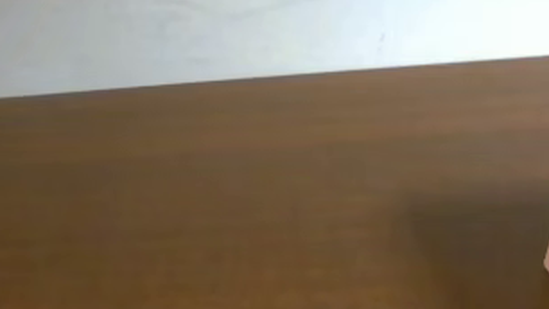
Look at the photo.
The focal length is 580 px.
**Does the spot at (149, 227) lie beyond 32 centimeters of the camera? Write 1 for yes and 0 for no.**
1

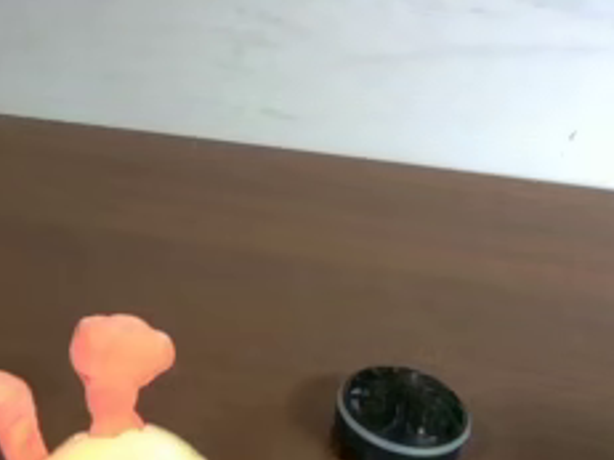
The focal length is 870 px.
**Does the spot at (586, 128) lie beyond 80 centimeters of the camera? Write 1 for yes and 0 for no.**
0

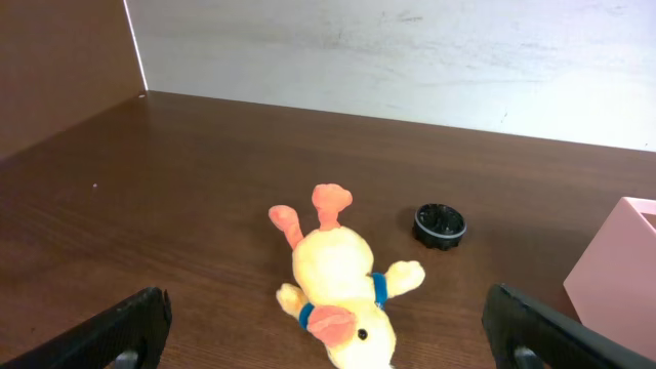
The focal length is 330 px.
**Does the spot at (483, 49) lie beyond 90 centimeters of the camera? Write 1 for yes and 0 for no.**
0

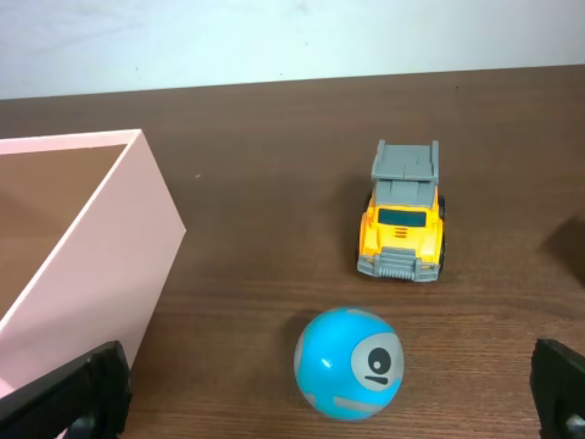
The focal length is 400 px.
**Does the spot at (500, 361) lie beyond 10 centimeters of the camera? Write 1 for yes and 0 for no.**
1

